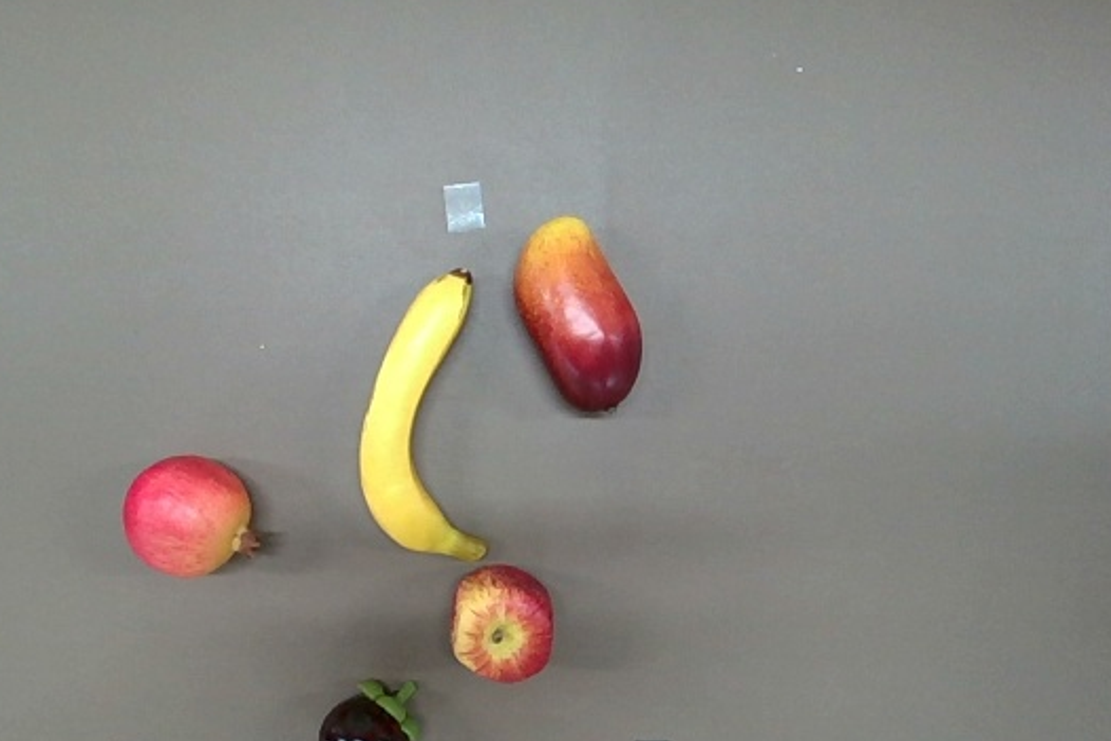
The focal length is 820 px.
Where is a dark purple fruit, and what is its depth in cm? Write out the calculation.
Location: (368, 731)
Opposite edges: (319, 732), (417, 732)
Apparent span = 417 - 319 = 98 px
Real span: about 6.4 cm
Distance from the camera = focal length * real span / apparent span = 820 * 6.4 / 98 = 53.6 cm
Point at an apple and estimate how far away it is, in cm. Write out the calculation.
Location: (505, 609)
Opposite edges: (501, 564), (501, 680)
Apparent span = 680 - 564 = 116 px
Real span: about 7.2 cm
Distance from the camera = focal length * real span / apparent span = 820 * 7.2 / 116 = 50.9 cm
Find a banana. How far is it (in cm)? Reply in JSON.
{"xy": [402, 503], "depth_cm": 52.6}
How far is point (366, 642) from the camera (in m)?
0.574
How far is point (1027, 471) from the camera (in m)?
0.542
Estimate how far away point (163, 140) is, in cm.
53.3
